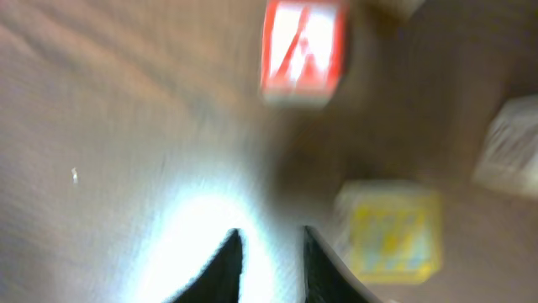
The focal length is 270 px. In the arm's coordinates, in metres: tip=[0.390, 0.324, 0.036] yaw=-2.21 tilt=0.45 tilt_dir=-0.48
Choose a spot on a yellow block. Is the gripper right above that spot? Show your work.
Yellow block: at (391, 231)
Spot straight below the gripper: (273, 221)
Offset right in the image ~ 0.047 m
Offset up in the image ~ 0.004 m
Image right, in the arm's axes = (cos(yaw), sin(yaw)) = (cos(-2.21), sin(-2.21)) = (-0.597, -0.803)
Image up, in the arm's axes = (-sin(yaw), cos(yaw)) = (0.803, -0.597)
Move = offset right * image right + offset up * image up = 0.047 * (-0.597, -0.803) + 0.004 * (0.803, -0.597) = (-0.025, -0.040) m
Goal = tip + move = (0.390, 0.324) + (-0.025, -0.040) = (0.365, 0.284) m
Length of the move = sqrt((-0.025)**2 + (-0.040)**2) = 0.047 m
Lined up (within 0.02 m)? 0.047 >= 0.02, so no
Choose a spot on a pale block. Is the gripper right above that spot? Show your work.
Pale block: at (508, 146)
Spot straight below the gripper: (273, 221)
Offset right in the image ~ 0.104 m
Offset up in the image ~ 0.036 m
Image right, in the arm's axes = (cos(yaw), sin(yaw)) = (cos(-2.21), sin(-2.21)) = (-0.597, -0.803)
Image up, in the arm's axes = (-sin(yaw), cos(yaw)) = (0.803, -0.597)
Move = offset right * image right + offset up * image up = 0.104 * (-0.597, -0.803) + 0.036 * (0.803, -0.597) = (-0.033, -0.105) m
Goal = tip + move = (0.390, 0.324) + (-0.033, -0.105) = (0.357, 0.219) m
Length of the move = sqrt((-0.033)**2 + (-0.105)**2) = 0.110 m
Lined up (within 0.02 m)? 0.110 >= 0.02, so no
